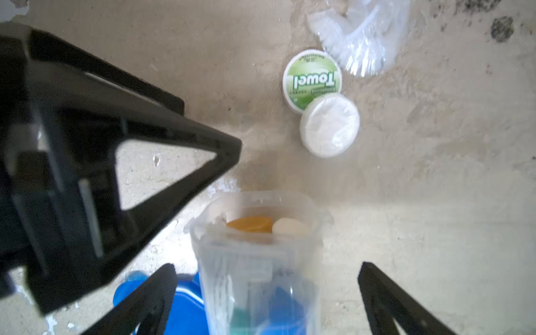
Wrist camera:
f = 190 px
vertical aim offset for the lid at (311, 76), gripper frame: 8.1cm up
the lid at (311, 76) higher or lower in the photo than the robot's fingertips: higher
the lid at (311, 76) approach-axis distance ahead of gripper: 9.9cm
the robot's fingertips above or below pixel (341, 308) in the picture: above
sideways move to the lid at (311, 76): 3.4cm to the right
